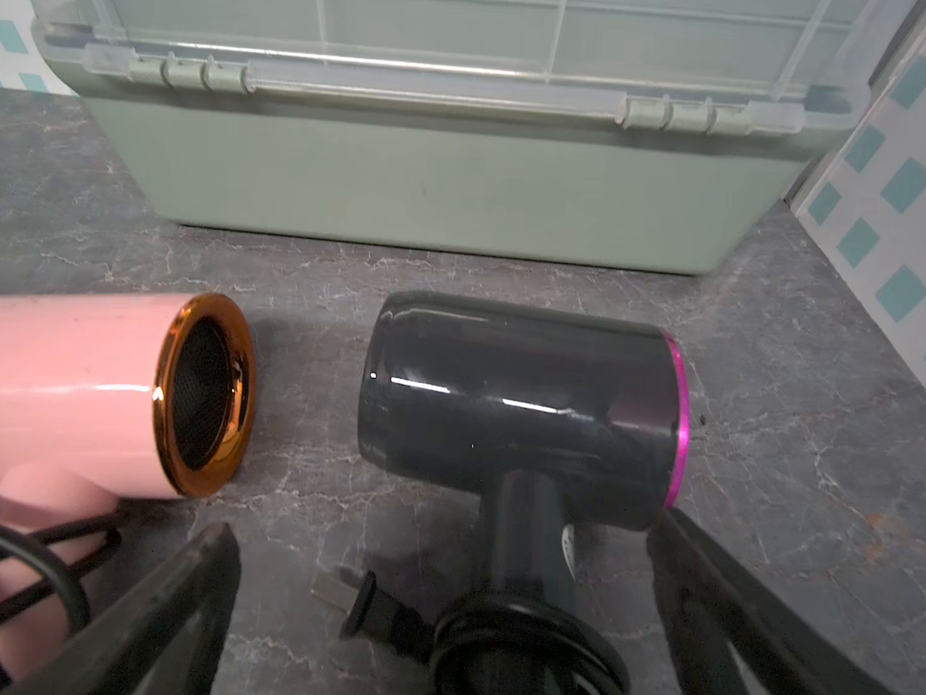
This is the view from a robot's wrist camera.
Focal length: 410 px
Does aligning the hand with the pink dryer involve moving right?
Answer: no
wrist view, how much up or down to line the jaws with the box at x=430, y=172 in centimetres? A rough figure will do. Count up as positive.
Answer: 5
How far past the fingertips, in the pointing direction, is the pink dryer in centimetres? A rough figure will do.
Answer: 5
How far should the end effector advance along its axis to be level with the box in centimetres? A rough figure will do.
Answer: 19
